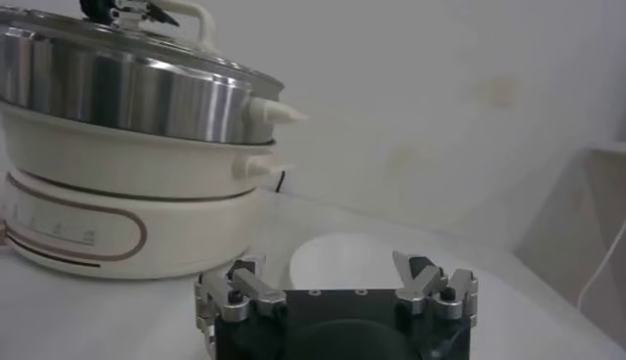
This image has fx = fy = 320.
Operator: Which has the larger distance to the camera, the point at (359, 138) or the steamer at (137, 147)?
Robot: The point at (359, 138)
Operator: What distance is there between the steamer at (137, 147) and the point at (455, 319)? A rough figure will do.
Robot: 263 mm
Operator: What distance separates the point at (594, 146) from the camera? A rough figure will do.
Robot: 646 mm
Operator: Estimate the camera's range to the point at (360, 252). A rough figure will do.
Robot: 476 mm
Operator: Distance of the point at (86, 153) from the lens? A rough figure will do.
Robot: 261 mm
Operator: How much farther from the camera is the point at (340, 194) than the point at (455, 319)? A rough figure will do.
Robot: 581 mm
